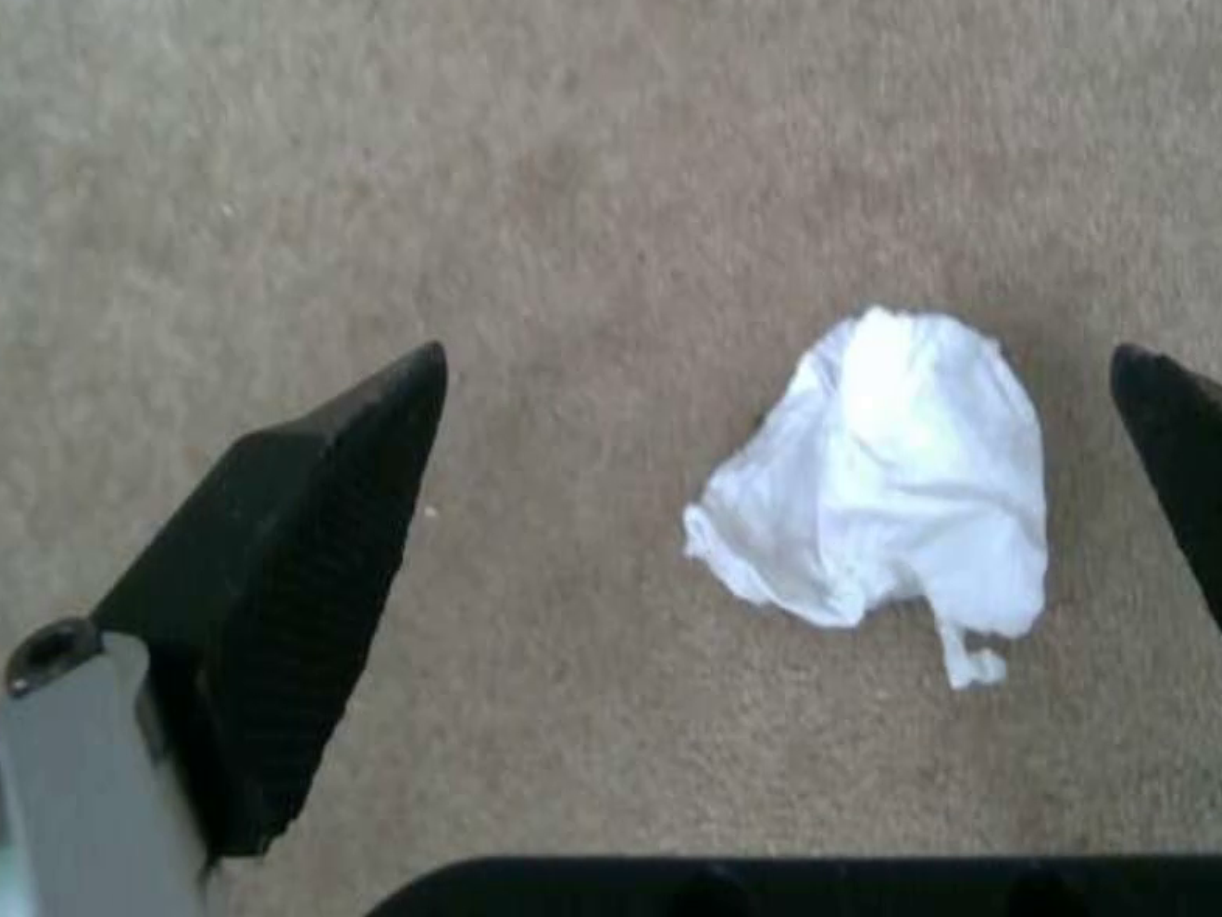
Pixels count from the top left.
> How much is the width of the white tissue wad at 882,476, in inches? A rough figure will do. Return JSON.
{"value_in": 3}
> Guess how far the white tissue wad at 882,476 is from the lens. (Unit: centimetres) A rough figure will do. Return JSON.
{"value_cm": 21}
